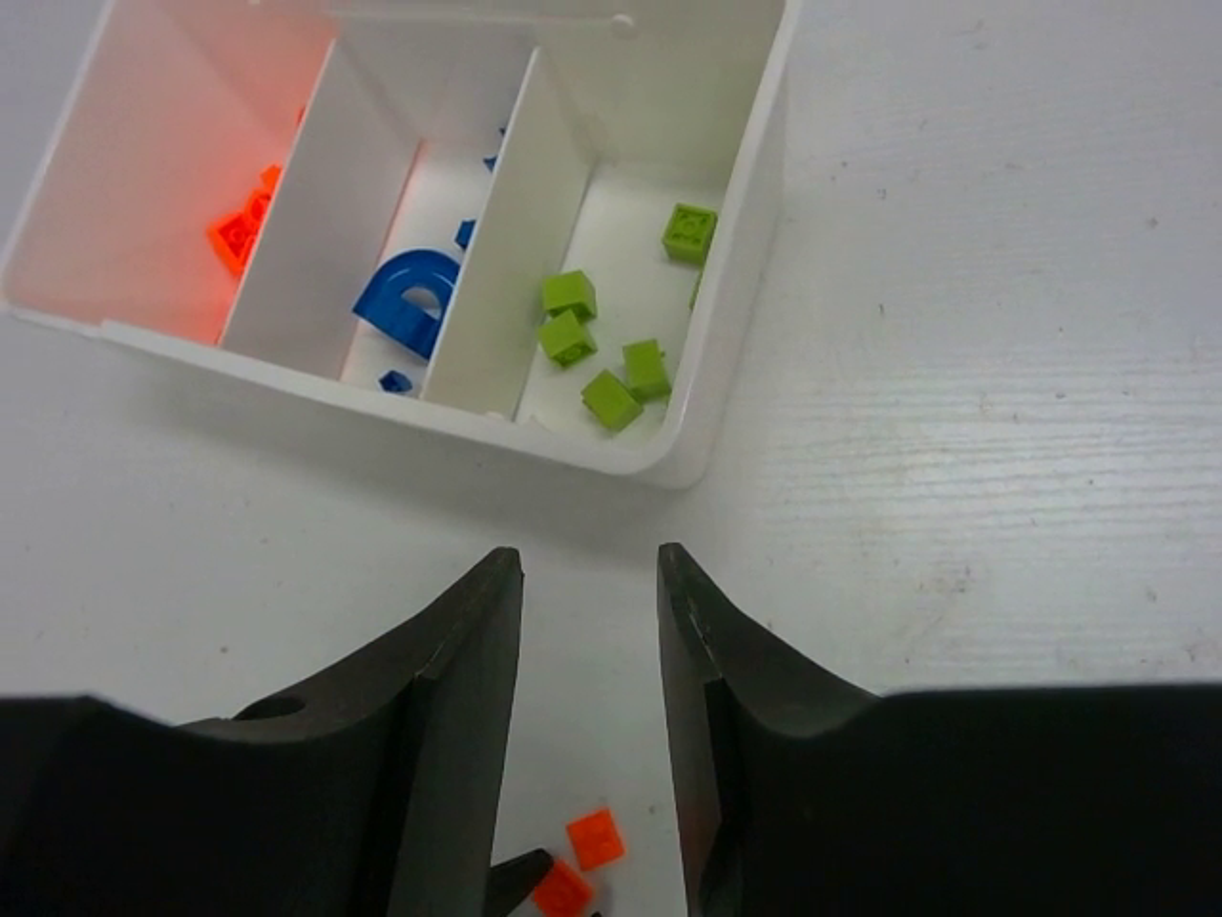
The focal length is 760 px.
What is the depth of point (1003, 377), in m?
0.247
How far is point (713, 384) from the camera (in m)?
0.223
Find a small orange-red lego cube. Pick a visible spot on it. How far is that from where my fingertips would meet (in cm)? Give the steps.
Where the fingertips would meet: at (588, 562), depth ≈ 14.9 cm
Small orange-red lego cube: at (596, 839), depth ≈ 25.5 cm
Forward = object depth - fingertip depth = 25.5 - 14.9 = 10.6 cm
Right of the fingertips ≈ -0.1 cm
Down from the fingertips ≈ 10.8 cm
Distance = √(forward² + right² + down²) = √(10.6² + (-0.1)² + 10.8²) = 15.1 cm
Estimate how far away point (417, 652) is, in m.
0.092
